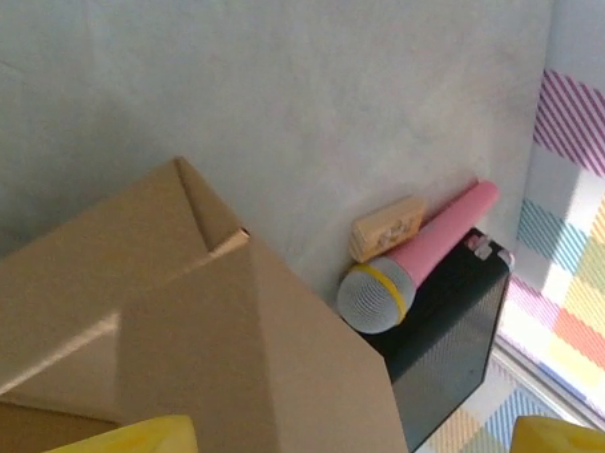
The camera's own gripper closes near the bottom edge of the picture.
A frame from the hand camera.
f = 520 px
How much space is there between your fingertips and the pink toy microphone?
1) 126 mm 2) 60 mm 3) 268 mm
3)
